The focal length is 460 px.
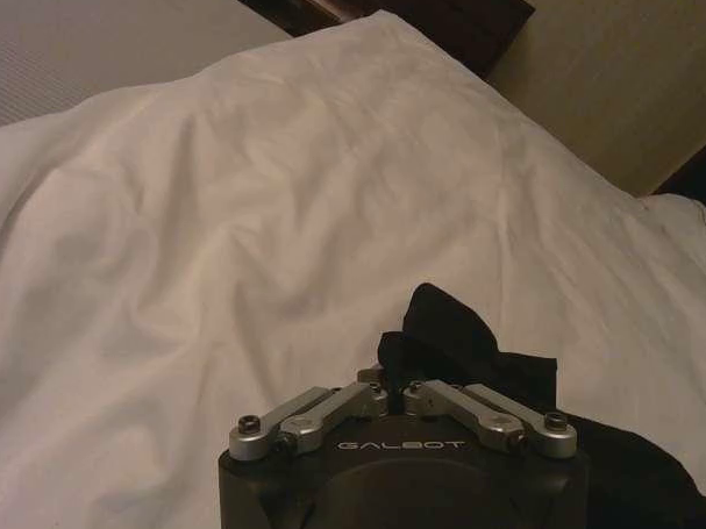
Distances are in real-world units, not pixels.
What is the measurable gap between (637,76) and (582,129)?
431mm

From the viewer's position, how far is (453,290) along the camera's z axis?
409 mm

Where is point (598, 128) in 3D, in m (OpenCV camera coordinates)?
(1.660, -0.922, 3.053)

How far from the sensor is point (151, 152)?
0.33 m

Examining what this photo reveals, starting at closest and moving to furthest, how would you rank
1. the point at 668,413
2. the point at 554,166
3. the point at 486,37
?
the point at 668,413, the point at 554,166, the point at 486,37

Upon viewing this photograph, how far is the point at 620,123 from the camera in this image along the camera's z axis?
9.866 feet

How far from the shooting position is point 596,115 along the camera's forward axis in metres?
3.01

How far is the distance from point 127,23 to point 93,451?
94.3cm

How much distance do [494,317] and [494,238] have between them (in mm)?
151

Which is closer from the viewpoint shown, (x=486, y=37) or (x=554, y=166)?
(x=554, y=166)

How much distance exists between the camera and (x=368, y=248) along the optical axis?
39.0 centimetres

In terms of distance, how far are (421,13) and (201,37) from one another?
1.88m

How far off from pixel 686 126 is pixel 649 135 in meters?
0.22

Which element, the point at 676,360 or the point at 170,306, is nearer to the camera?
the point at 170,306

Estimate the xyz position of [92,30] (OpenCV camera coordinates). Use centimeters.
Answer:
(-44.3, -39.8, 78.7)

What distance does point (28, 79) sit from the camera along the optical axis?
1.997 ft

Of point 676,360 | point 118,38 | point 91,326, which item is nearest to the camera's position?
point 91,326

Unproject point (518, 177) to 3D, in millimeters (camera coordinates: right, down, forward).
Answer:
(278, -147, 765)

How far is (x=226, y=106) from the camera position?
0.43m

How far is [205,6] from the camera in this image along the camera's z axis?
3.755 ft

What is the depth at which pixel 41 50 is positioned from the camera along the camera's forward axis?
0.66m

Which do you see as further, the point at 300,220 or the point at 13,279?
the point at 300,220

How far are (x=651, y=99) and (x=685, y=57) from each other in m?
0.27
